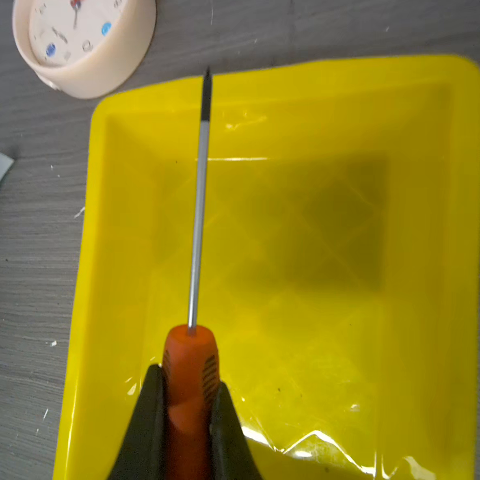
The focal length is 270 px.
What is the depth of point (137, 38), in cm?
21.6
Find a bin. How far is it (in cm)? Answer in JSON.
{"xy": [376, 351], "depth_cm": 16.1}
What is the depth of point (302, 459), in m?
0.171
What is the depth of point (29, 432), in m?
0.251
